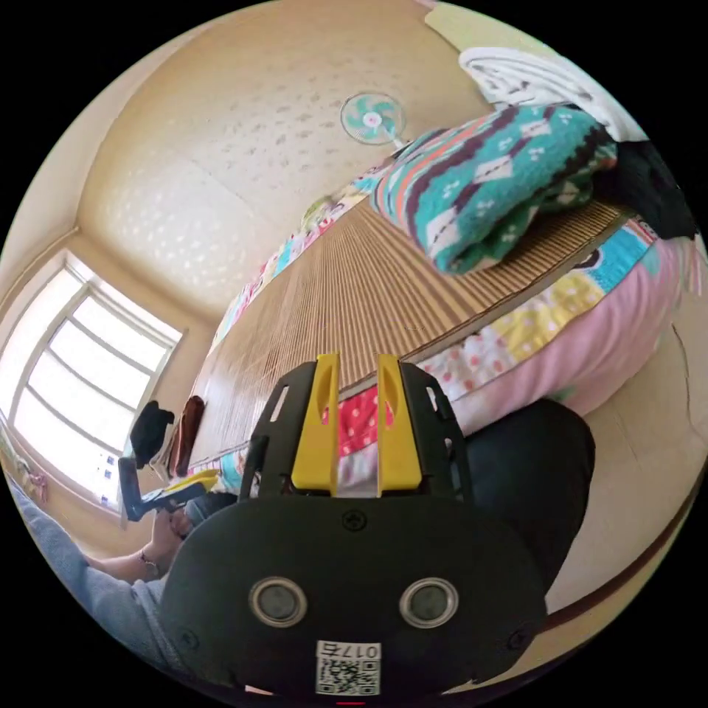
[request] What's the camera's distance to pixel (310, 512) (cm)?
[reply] About 4.6 centimetres
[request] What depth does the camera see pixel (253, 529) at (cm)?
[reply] About 4.0 centimetres
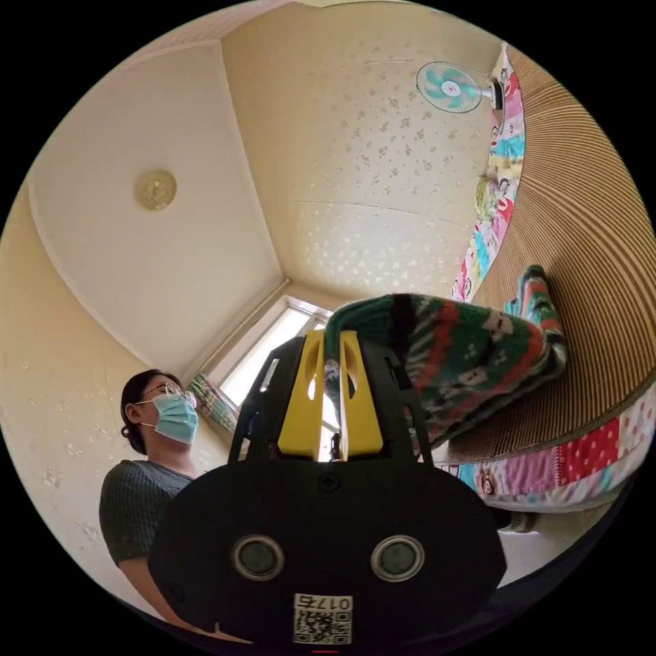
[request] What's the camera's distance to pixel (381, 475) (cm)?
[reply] About 4.6 centimetres
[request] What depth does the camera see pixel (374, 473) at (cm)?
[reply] About 4.6 centimetres
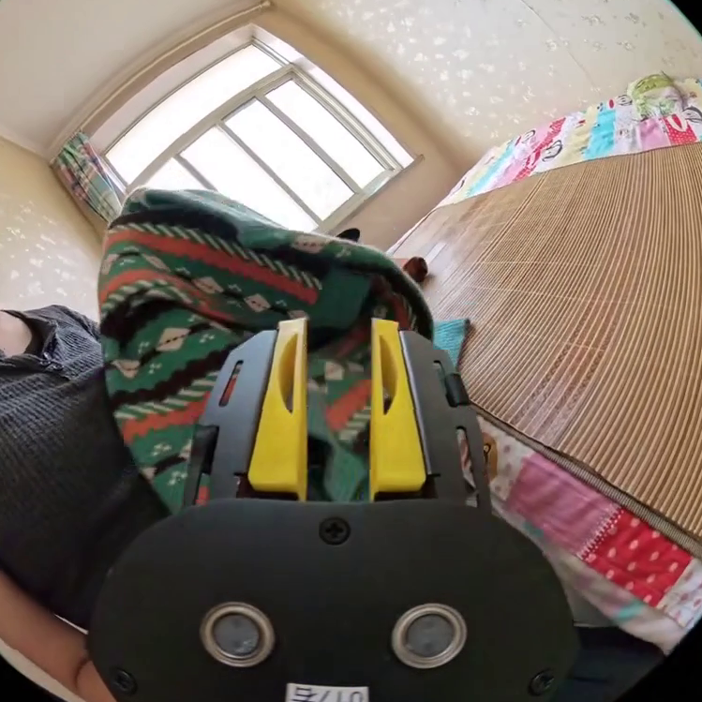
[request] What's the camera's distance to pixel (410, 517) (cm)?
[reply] About 5.0 centimetres
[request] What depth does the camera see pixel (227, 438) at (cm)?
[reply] About 6.9 centimetres
